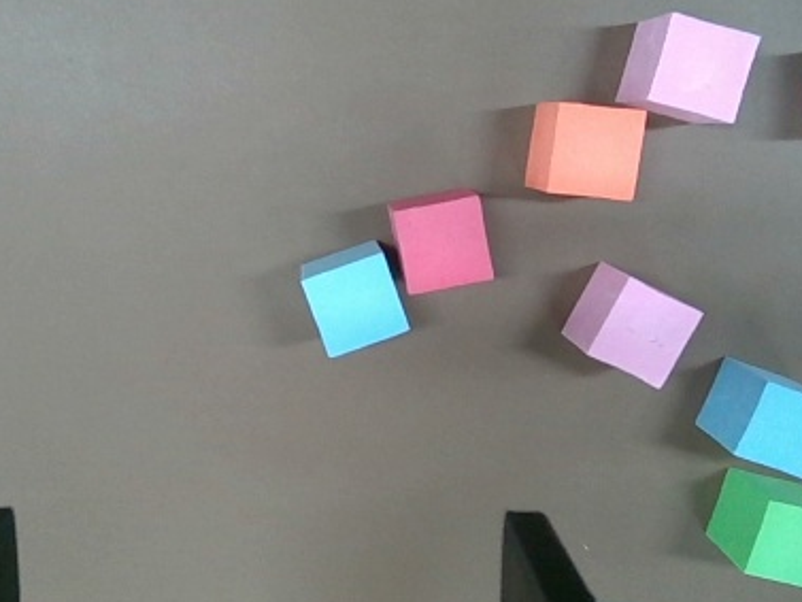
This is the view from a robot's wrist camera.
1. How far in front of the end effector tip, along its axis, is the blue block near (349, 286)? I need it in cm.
40.6
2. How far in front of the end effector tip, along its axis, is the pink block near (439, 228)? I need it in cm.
40.5
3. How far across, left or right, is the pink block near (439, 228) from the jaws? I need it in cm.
right: 9.7
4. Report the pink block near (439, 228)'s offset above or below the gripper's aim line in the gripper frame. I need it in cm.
up: 4.0
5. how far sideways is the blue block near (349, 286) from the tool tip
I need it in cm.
right: 3.7
